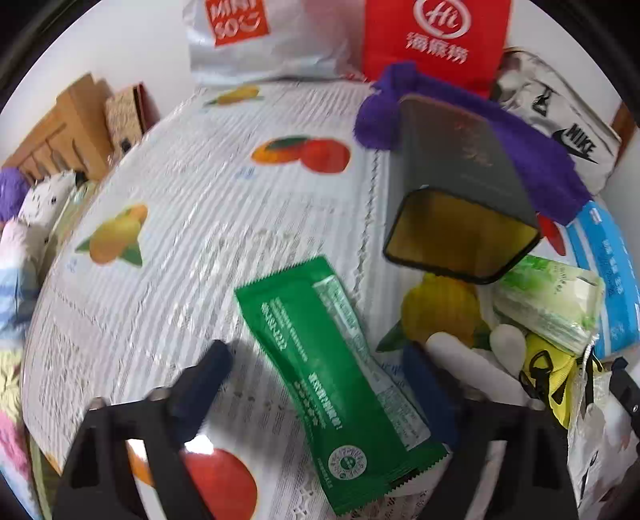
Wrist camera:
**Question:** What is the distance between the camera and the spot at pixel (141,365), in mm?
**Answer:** It's roughly 109 mm from the lens.

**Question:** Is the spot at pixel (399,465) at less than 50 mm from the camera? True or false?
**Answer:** false

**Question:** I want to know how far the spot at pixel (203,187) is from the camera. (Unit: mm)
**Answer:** About 170 mm from the camera.

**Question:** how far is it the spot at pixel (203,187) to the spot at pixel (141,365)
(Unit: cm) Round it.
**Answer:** I'd say 14 cm.

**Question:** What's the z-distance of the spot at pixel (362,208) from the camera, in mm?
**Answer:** Looks like 159 mm.

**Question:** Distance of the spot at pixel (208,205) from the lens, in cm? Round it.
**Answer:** It's about 16 cm away.

